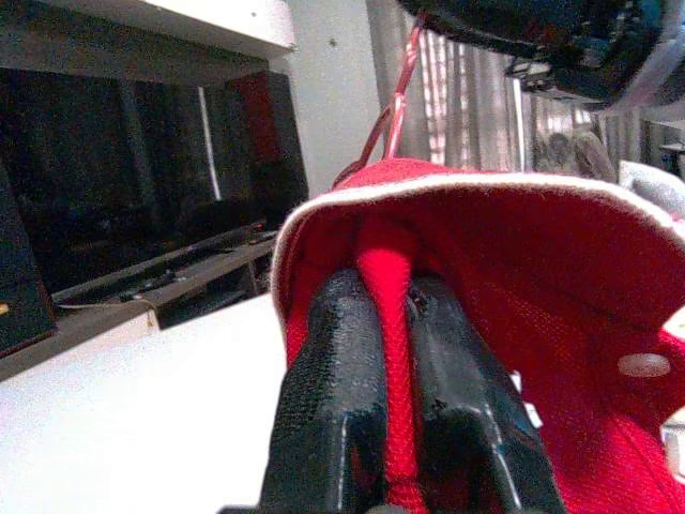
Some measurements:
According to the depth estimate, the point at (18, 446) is 0.452m from the camera.
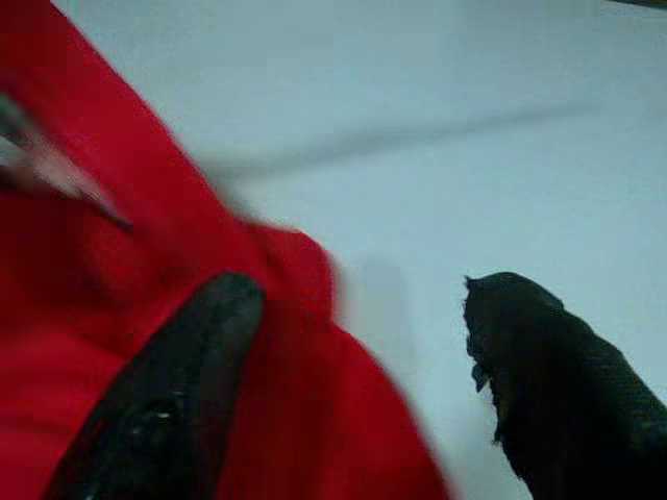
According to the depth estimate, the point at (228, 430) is 0.077m from the camera.
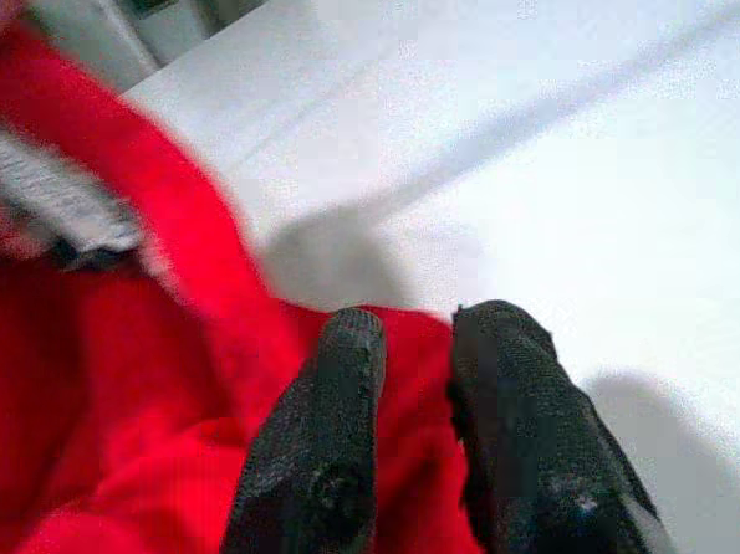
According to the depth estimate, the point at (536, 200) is 0.215m from the camera.
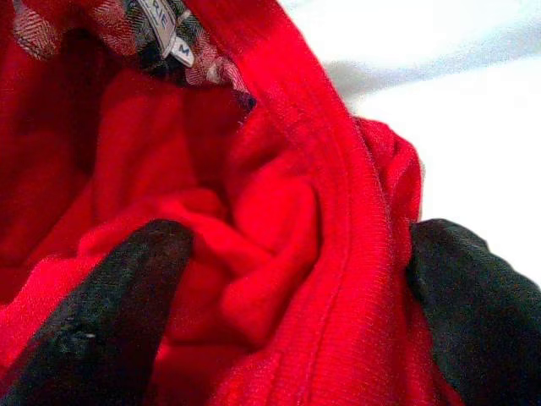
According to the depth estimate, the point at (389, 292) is 0.075m from the camera.
